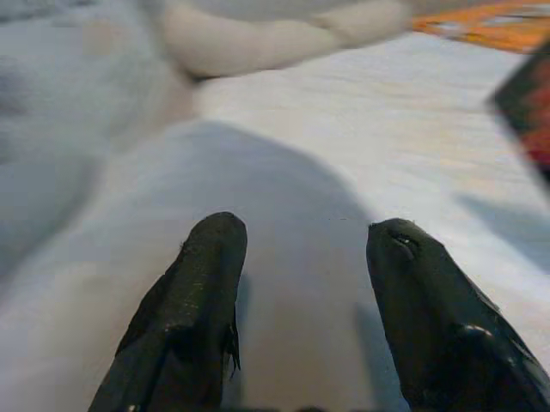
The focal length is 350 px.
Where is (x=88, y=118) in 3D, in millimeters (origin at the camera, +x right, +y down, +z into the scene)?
(-201, -95, 367)

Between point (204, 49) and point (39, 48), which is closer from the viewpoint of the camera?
point (39, 48)

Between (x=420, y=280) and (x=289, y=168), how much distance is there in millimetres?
154

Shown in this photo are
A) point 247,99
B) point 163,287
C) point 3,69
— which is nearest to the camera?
point 163,287

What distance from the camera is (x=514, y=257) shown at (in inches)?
12.62

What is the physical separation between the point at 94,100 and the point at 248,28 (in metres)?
0.684

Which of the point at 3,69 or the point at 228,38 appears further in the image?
the point at 228,38

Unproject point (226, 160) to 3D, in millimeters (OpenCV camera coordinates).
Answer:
(-31, -28, 208)

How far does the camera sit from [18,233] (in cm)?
23.2

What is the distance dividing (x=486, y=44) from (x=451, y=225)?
719 millimetres

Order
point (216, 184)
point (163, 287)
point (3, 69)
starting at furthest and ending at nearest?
point (3, 69)
point (216, 184)
point (163, 287)

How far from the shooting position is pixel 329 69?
88.9 cm

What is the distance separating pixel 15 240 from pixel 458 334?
10.36 inches

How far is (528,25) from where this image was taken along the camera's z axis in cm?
89.9

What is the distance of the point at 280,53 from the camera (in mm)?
984

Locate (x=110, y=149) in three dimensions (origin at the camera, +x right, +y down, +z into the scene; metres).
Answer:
(-0.186, -0.065, 0.385)

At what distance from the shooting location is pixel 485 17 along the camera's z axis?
101.3 centimetres

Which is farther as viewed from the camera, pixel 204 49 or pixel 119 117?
pixel 204 49

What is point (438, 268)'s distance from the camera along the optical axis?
0.071 metres

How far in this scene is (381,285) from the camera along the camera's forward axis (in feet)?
0.292

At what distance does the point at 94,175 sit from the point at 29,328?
9.90 inches

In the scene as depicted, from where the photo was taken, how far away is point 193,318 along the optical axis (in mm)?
62

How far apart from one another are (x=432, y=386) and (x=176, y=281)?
0.053 metres
